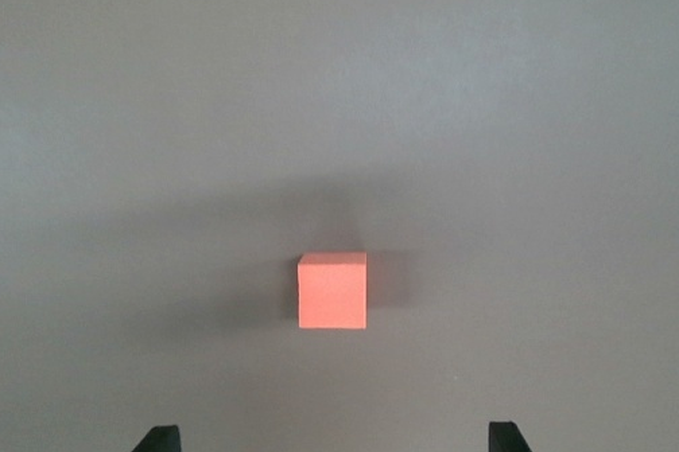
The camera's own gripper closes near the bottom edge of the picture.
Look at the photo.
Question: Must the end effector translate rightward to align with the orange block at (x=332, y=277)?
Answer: No.

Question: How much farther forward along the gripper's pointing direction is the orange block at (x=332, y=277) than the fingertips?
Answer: Around 31.1 cm forward.

